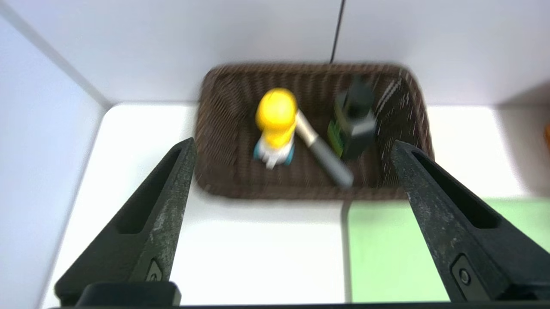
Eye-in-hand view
<question>does the surface at column 190, row 33 sit closer to the lens than the surface at column 493, row 159 does</question>
<answer>Yes</answer>
<question>Checking: how far is the surface at column 390, row 259 from my camera right now?</question>
<answer>Approximately 382 mm.</answer>
<question>Let me know the depth of the surface at column 333, row 134.</question>
<answer>Roughly 425 mm from the viewpoint.</answer>
<question>What's the camera's distance to the surface at column 343, row 183?</question>
<answer>It's about 413 mm away.</answer>
<question>Is the gap between the camera and the surface at column 392, row 222 smaller than 600 mm?</question>
<answer>Yes</answer>
<question>What distance separates the surface at column 367, row 56 from the camera?</question>
<answer>Estimated at 380 mm.</answer>
<question>What's the as-the-crow-flies distance from the surface at column 392, row 222 to the surface at column 343, row 183?</question>
<answer>Around 91 mm.</answer>
